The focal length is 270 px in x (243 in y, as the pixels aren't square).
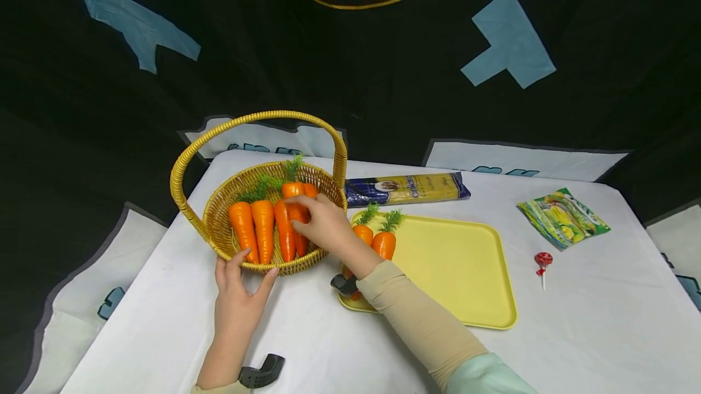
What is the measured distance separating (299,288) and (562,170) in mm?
662

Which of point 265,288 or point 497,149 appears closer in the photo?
point 265,288

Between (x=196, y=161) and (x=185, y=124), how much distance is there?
0.101 metres

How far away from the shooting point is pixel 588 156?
1.931 ft

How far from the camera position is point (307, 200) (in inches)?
16.82

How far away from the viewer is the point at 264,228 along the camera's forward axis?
1.632ft

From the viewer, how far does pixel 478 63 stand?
43.2 centimetres

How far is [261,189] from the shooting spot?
0.539 m

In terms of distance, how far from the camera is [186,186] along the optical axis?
58.2 centimetres

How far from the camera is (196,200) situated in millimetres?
574

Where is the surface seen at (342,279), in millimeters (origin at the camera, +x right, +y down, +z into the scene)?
(-24, 149, 425)

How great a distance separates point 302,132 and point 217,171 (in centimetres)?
23.5

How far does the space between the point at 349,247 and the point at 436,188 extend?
0.301m

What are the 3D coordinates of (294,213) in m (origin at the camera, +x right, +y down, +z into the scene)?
(-0.112, 0.035, 0.471)

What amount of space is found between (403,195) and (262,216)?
29.3cm

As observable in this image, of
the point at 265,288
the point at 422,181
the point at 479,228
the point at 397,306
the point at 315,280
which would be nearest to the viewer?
the point at 397,306

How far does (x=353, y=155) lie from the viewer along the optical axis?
0.652 meters

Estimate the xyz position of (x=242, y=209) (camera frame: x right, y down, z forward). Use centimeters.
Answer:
(-22.2, 2.9, 51.2)

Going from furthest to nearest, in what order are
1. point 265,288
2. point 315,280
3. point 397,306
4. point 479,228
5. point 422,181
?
point 422,181 > point 479,228 > point 315,280 > point 265,288 > point 397,306

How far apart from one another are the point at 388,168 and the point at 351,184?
0.123 metres

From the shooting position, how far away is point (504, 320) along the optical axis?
0.447 meters
